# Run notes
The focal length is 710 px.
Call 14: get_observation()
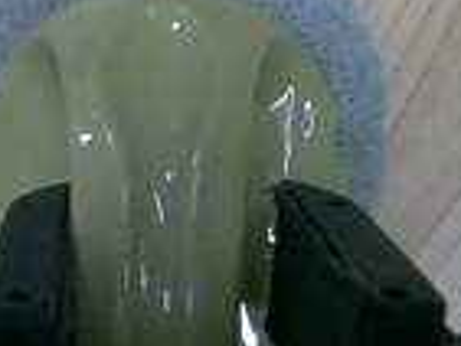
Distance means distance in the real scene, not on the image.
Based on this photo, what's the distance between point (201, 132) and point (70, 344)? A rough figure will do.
approx. 3 centimetres
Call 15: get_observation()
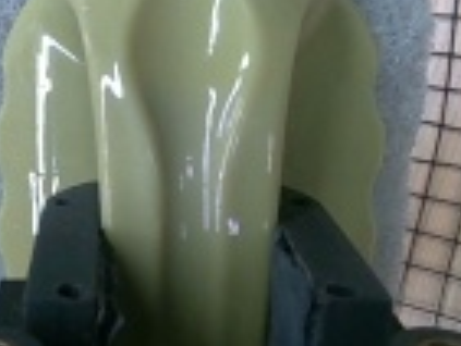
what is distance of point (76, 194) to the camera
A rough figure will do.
approx. 10 centimetres
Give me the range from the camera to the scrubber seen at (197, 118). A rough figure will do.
approx. 9 centimetres
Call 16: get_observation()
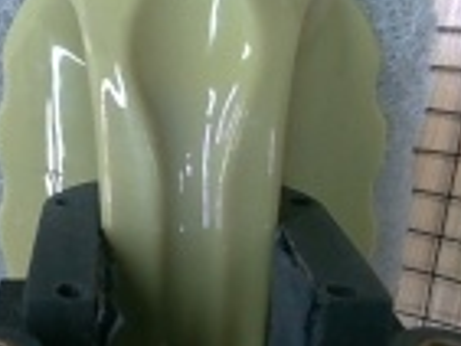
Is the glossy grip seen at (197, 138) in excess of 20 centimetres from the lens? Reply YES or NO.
NO
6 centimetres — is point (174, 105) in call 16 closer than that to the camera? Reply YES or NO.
NO
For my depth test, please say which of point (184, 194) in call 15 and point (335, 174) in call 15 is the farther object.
point (335, 174) in call 15
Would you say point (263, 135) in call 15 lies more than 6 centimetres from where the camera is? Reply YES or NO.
YES
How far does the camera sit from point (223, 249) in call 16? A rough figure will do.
approx. 9 centimetres
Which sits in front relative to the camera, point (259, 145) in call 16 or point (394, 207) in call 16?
point (259, 145) in call 16
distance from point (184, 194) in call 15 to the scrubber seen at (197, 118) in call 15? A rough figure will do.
approx. 1 centimetre
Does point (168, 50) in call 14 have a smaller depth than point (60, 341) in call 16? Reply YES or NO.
NO
